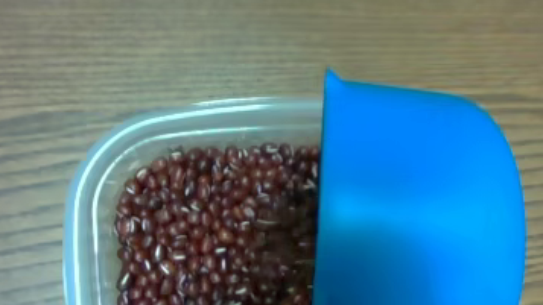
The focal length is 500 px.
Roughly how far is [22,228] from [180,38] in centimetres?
12.7

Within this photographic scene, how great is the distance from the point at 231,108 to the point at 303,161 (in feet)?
0.152

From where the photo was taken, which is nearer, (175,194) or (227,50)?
(175,194)

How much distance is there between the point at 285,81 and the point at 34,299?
0.557ft

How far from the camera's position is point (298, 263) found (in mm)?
218

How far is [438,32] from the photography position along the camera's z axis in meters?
0.306

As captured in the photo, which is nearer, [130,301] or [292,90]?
[130,301]

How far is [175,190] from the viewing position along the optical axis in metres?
0.216

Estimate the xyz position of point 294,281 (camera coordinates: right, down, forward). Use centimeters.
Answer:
(1.0, 5.7, 21.5)

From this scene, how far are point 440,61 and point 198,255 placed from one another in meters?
0.192

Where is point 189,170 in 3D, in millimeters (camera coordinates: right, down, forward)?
(-35, 8, 218)

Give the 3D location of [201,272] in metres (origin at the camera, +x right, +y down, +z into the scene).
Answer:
(-0.029, 0.051, 0.208)

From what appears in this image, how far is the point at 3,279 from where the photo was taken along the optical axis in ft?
0.803

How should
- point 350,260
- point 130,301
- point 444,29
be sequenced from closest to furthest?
point 350,260, point 130,301, point 444,29

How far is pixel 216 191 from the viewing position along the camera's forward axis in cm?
21.7

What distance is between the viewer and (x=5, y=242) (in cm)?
24.9

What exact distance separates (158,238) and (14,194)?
9.0cm

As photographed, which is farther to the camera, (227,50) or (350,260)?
(227,50)

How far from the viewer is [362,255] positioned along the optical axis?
0.096 meters

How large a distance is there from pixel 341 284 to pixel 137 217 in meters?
0.138

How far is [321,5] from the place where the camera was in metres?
0.300

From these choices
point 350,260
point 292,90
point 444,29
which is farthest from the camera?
point 444,29

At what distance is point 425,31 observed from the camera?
0.305 m
